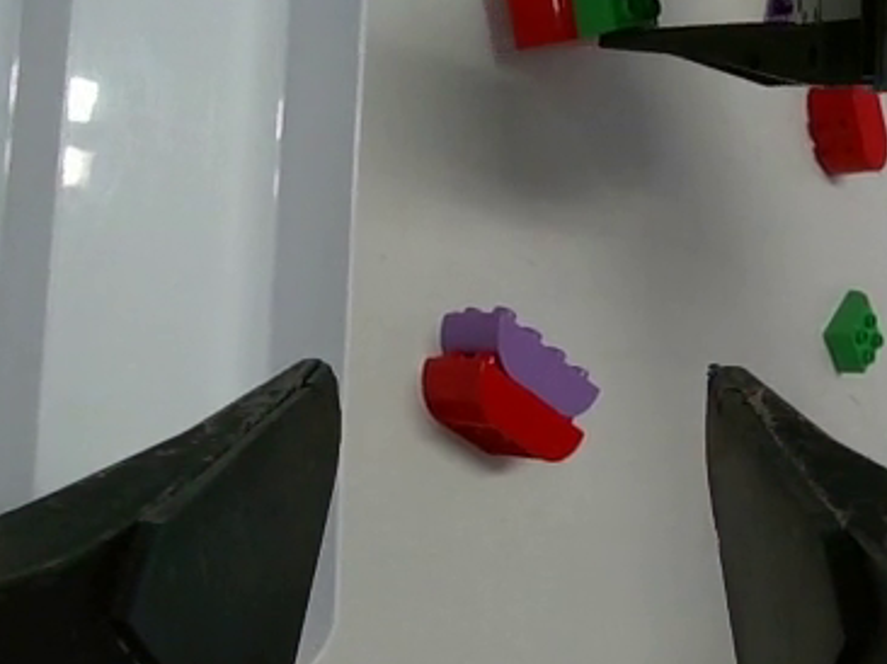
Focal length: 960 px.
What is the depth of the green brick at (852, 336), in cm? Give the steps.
Real size: about 4.4 cm
Opposite edges: (842, 304), (864, 371)
Size in the image = sqrt((864 - 842)^2 + (371 - 304)^2) = 71 px
Depth = focal length * real size / size in the image = 960 * 4.4 / 71 = 59.5 cm
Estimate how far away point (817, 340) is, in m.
0.59
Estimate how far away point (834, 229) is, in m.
0.61
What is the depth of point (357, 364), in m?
0.34
